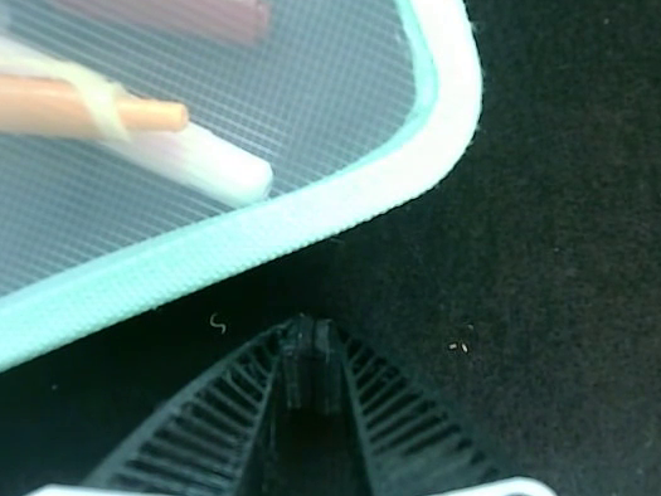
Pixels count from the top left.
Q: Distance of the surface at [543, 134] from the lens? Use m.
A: ~0.125 m.
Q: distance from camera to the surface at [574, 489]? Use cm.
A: ~12.9 cm.
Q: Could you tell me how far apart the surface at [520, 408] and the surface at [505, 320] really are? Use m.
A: ~0.020 m.
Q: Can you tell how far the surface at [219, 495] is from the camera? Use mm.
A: ~84 mm.
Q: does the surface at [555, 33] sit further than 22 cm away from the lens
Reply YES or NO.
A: NO.
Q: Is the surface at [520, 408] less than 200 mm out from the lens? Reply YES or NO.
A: YES.
